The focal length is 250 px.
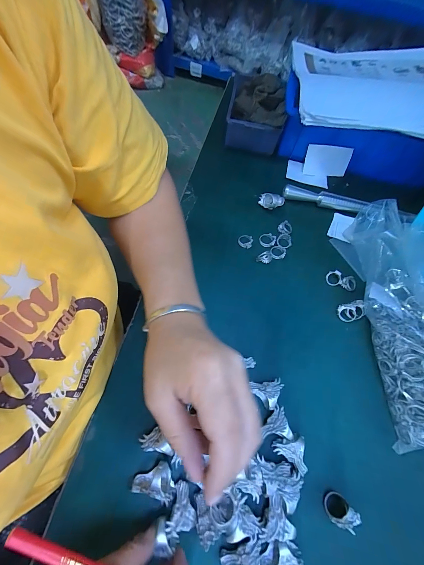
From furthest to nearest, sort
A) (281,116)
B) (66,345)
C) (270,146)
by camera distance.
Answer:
(270,146)
(281,116)
(66,345)

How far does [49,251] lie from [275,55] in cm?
207.6

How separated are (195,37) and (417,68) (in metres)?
2.177

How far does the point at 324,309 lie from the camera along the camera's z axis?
13.47 inches

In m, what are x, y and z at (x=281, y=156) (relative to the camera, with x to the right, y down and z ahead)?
(0.127, -0.229, 0.455)

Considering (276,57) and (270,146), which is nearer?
(270,146)

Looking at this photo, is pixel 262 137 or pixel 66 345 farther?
pixel 262 137

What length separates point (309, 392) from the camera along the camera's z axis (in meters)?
0.300

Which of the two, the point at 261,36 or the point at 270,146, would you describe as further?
the point at 261,36

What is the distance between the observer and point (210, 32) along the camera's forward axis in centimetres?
198.2

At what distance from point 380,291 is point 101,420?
1.178 feet

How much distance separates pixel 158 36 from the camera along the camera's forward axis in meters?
1.784

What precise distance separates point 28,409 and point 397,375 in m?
0.357

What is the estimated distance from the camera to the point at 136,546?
0.647ft

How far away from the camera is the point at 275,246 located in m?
0.372

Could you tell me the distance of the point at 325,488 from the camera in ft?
0.859

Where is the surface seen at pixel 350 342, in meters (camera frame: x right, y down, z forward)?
(0.181, 0.078, 0.327)

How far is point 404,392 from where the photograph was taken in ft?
0.908

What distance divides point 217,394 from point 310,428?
0.207m

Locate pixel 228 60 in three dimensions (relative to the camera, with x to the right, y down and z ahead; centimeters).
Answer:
(12.2, -167.7, 188.8)

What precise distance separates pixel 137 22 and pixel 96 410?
243.5 cm

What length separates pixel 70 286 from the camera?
177 millimetres

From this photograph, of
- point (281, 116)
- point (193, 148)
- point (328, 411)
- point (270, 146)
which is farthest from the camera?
point (193, 148)
